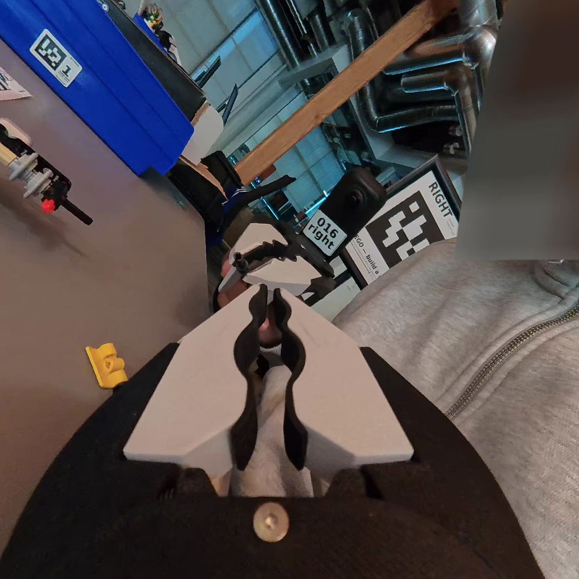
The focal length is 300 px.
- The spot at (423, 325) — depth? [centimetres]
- Depth: 28 centimetres.
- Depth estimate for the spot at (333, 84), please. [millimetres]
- Depth: 2672 millimetres.
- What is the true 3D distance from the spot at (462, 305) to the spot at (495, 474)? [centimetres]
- Just about 14 centimetres.
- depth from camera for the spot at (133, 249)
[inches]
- Depth: 11 inches.
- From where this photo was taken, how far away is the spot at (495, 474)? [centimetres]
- 17 centimetres or so.
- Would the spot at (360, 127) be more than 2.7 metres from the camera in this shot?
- Yes.
